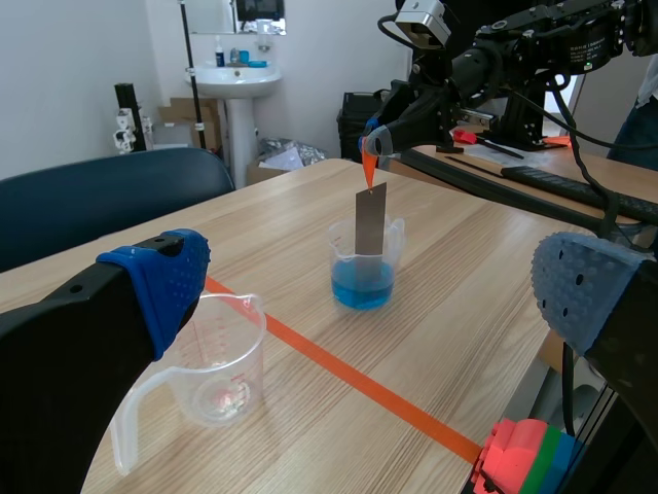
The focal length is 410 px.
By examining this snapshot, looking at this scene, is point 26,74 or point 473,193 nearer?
point 473,193

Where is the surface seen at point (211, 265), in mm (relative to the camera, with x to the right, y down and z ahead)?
(-170, 15, 568)

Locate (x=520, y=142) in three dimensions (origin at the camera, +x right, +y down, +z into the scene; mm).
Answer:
(521, -310, 1113)

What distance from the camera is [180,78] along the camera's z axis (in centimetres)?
248.2

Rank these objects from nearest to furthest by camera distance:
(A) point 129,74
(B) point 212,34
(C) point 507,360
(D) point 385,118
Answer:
(D) point 385,118 < (C) point 507,360 < (A) point 129,74 < (B) point 212,34

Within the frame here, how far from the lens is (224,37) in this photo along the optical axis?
236.6 cm

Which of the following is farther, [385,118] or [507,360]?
[507,360]

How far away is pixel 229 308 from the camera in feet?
1.190

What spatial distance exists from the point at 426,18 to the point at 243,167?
2.309 meters

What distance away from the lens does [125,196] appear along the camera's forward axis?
0.730m

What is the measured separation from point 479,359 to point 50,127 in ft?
6.587

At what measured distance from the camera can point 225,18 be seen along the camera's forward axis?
2.413 meters

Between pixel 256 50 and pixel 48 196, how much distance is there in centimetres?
209.7

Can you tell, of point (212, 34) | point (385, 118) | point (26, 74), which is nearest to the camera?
point (385, 118)

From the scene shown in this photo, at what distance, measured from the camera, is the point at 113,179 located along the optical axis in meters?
0.723

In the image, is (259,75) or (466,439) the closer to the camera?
(466,439)

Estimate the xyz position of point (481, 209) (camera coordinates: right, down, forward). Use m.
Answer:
(0.281, -0.085, 0.761)

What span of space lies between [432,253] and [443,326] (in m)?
0.170

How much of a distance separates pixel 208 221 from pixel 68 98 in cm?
161.8

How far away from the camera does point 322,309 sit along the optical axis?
49.0 cm

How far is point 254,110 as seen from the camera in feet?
8.423

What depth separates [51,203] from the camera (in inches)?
25.96

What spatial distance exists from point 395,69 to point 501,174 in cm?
207.3
